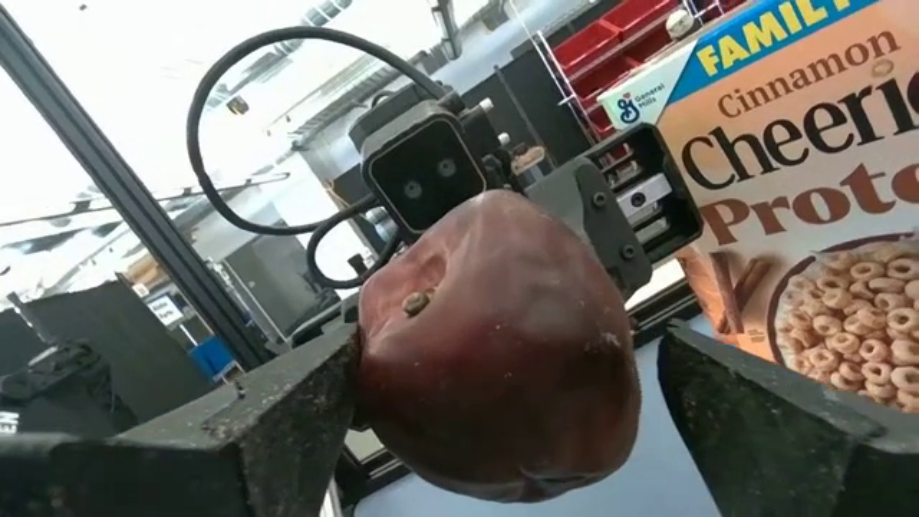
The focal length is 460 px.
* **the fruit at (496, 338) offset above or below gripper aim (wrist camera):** Up 1.3 centimetres.
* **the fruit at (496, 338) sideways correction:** Left 0.4 centimetres.
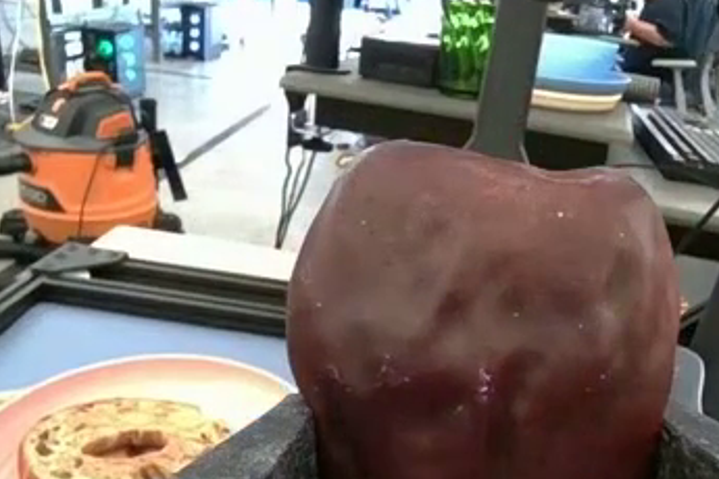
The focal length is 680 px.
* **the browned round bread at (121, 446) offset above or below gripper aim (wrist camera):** Down 14.6 centimetres.
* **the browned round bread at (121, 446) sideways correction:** Left 18.1 centimetres.
